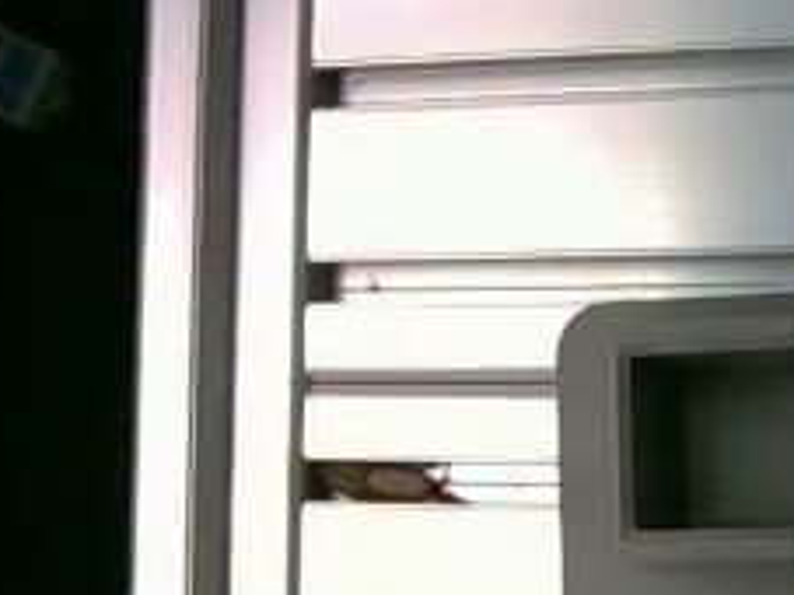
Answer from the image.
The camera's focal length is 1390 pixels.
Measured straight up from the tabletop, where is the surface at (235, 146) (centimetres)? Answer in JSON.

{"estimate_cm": 0.0}

